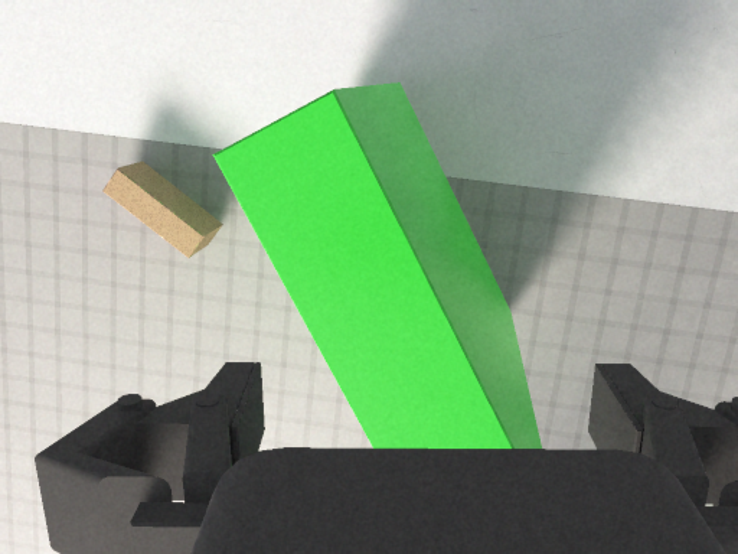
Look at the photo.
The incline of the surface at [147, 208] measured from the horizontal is 0 deg.
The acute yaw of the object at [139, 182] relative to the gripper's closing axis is 38 deg.
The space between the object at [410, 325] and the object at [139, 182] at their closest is 10.6 cm.
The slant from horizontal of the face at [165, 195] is 89 deg.
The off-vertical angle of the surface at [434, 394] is 90 deg.
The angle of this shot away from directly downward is 17 deg.
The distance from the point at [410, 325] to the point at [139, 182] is 28.6 cm.
